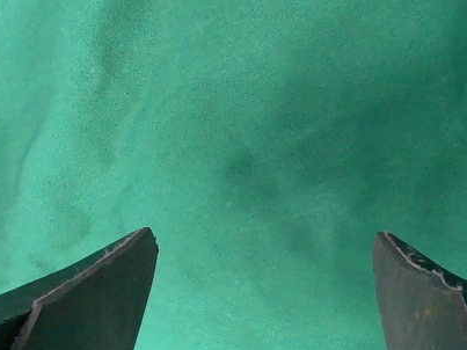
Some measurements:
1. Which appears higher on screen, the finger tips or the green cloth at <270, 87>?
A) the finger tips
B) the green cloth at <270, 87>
B) the green cloth at <270, 87>
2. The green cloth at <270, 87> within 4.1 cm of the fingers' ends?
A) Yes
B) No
B) No
